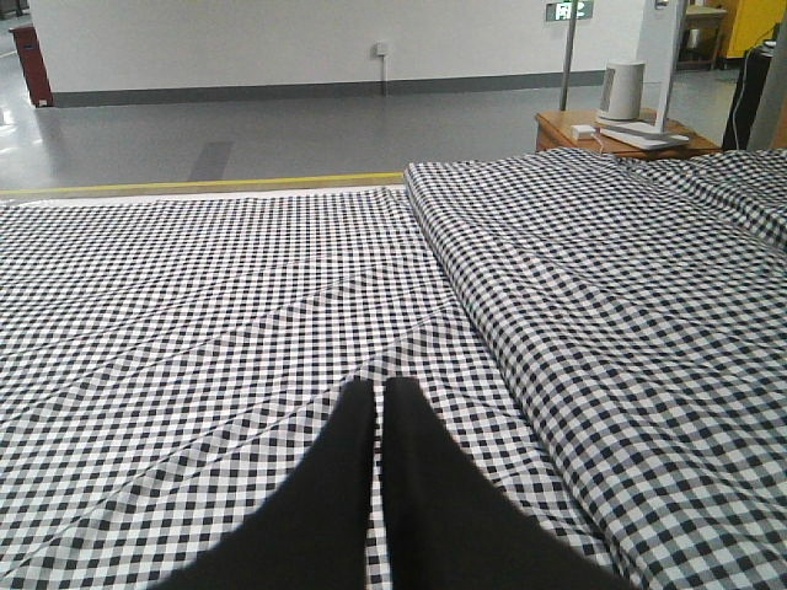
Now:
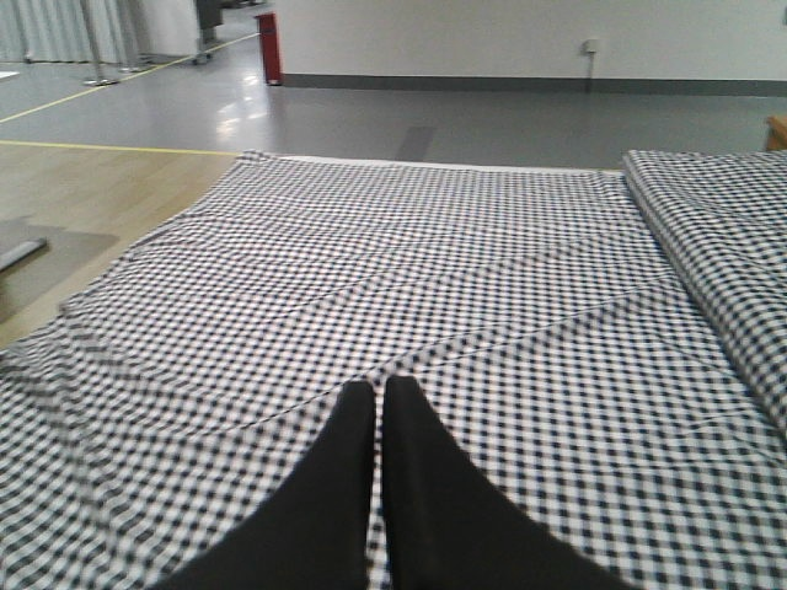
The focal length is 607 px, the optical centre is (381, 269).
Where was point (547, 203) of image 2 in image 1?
[331, 230]
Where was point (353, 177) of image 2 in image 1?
[110, 221]
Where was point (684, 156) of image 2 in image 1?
[460, 166]
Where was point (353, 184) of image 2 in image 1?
[111, 231]
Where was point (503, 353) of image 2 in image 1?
[275, 438]
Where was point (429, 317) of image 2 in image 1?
[188, 403]
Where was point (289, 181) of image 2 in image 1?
[24, 236]
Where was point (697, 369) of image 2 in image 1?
[483, 416]
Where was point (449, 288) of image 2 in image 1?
[215, 357]
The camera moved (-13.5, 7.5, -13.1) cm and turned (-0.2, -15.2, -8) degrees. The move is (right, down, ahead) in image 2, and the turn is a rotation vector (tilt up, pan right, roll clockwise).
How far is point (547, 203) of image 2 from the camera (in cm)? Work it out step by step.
Match in image 1: (331, 230)
Lens distortion: small
Without the rotation = (331, 230) rotated by (0.2, 15.2, 8) degrees = (499, 232)
Shift in x = 499 - 547 = -48 px
Pixels from centre = 499 - 381 = 118 px
Depth = (focal length × move right - pixels from centre × move ahead) / shift = (607 × (-13.5) - 118 × (-13.1)) / (-48) = (-8194.5 - (-1545.8)) / (-48) = -6648.7 / (-48) = 138.5 cm
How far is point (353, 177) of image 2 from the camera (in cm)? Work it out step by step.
Match in image 1: (110, 221)
Lens distortion: small
Without the rotation = (110, 221) rotated by (0.2, 15.2, 8) degrees = (294, 199)
Shift in x = 294 - 353 = -59 px
Pixels from centre = 294 - 381 = -87 px
Depth = (focal length × move right - pixels from centre × move ahead) / shift = (607 × (-13.5) - (-87) × (-13.1)) / (-59) = (-8194.5 - 1139.7) / (-59) = -9334.2 / (-59) = 158.2 cm
